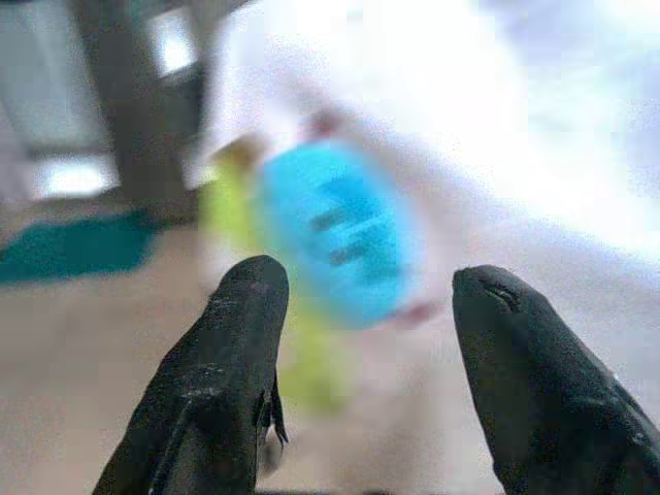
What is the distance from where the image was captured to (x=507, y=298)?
0.080m
